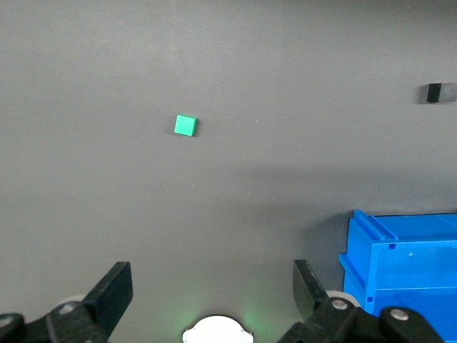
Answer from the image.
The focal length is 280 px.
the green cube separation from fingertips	439 mm
